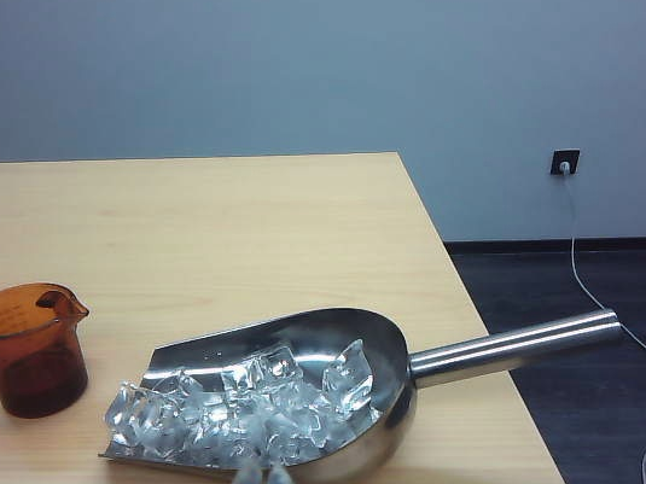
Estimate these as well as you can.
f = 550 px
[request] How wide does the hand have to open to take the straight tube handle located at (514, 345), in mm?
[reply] 17 millimeters
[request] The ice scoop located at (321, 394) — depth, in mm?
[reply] 302 millimeters
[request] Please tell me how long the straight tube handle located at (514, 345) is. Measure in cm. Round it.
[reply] 10 centimeters
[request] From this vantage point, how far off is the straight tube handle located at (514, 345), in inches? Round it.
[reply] 11 inches
